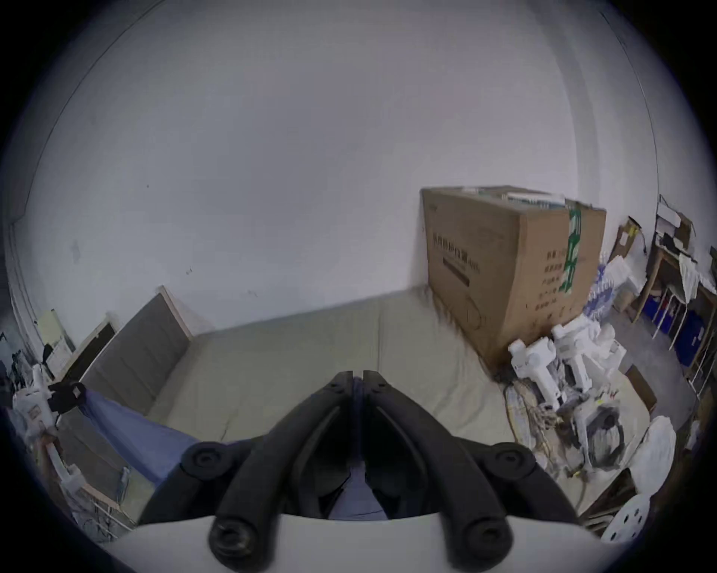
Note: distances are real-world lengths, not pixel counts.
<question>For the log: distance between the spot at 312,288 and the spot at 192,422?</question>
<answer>839mm</answer>
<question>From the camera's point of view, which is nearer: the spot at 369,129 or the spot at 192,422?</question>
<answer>the spot at 192,422</answer>
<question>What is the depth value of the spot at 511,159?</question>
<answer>806mm</answer>
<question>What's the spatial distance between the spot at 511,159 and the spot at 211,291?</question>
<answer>1789mm</answer>
